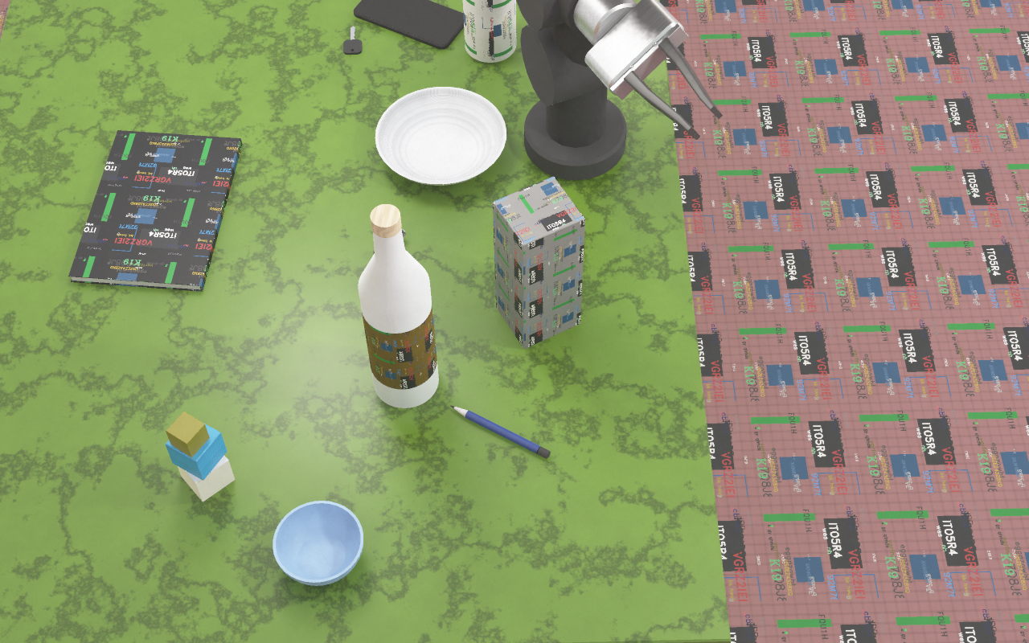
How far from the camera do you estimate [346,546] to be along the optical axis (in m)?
1.594

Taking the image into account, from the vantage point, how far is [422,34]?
6.693ft

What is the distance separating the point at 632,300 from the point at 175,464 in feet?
1.865

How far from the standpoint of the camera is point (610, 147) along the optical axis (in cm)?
188.1

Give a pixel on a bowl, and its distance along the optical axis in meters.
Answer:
(318, 542), 1.598 meters

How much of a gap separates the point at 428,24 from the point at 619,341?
0.581 metres

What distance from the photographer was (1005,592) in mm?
2448

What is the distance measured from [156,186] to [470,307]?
0.441m

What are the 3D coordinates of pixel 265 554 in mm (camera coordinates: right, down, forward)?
(-267, 250, 1596)

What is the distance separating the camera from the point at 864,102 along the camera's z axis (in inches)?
121.55

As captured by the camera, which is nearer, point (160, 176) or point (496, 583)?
point (496, 583)

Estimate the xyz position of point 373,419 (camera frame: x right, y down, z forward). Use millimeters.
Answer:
(-161, 111, 1693)

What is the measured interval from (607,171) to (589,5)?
1.074ft

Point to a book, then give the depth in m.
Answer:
(157,211), 1.857 m

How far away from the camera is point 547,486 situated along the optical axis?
1.640m

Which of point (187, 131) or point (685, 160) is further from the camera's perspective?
point (685, 160)

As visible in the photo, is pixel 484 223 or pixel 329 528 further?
pixel 484 223

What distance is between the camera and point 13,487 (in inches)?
64.79

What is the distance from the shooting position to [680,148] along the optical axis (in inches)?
118.85
